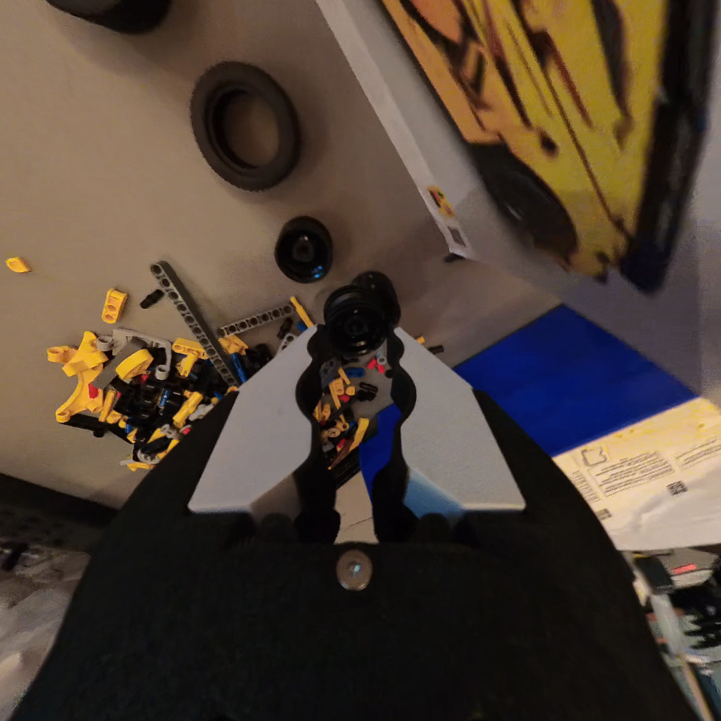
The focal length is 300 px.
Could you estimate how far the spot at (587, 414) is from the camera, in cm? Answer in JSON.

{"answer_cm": 16.0}

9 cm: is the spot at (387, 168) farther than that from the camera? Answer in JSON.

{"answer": true}

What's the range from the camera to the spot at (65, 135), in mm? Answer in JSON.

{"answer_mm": 138}

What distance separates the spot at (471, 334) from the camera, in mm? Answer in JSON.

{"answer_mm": 232}

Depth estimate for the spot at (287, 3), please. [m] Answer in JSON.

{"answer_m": 0.119}

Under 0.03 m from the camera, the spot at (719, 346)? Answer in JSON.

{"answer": false}

